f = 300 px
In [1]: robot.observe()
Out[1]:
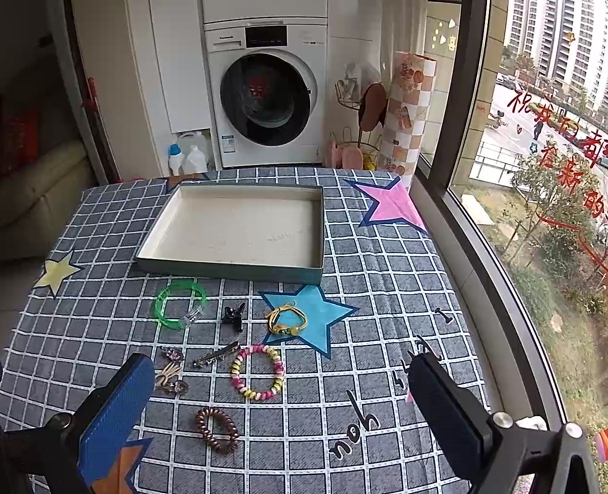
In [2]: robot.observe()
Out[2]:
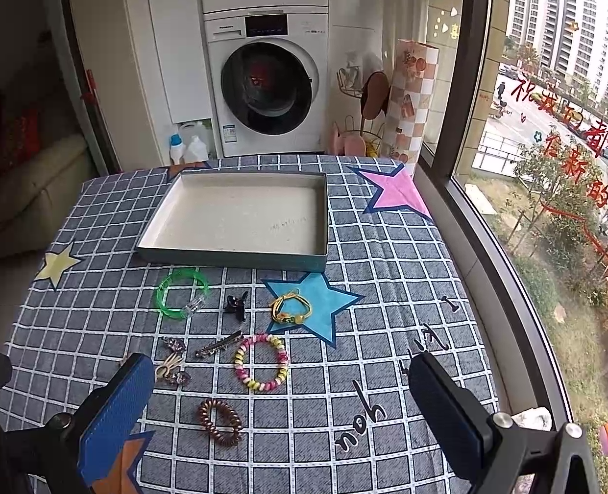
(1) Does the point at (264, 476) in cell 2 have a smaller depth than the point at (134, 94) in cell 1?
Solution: yes
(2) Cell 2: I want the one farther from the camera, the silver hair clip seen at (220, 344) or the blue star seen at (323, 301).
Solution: blue star
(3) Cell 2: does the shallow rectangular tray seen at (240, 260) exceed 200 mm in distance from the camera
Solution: yes
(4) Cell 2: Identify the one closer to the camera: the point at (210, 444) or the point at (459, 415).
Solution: point at (459, 415)
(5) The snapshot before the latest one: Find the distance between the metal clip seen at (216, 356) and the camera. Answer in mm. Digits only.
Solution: 343
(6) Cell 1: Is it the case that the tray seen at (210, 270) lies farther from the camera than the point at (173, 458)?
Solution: yes
